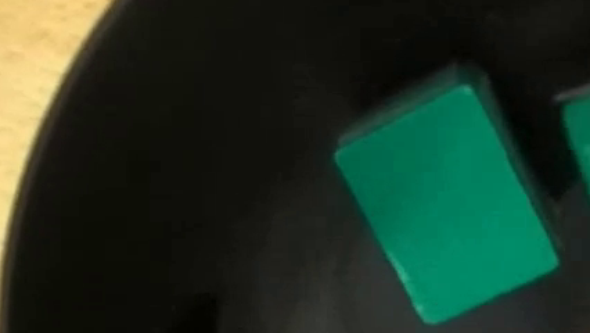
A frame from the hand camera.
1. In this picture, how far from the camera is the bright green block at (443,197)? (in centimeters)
17
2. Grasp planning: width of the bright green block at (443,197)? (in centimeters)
3
